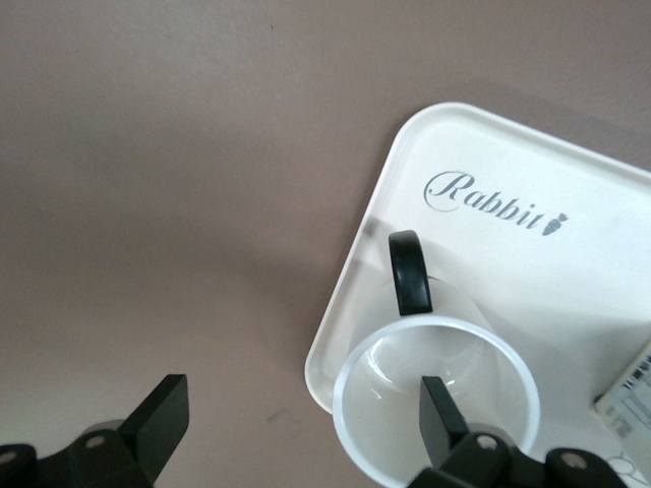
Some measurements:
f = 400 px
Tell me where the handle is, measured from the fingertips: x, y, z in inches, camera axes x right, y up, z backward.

(1.9, 2.2, -0.9)

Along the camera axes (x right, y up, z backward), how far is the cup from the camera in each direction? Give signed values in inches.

(3.9, -3.3, -9.5)

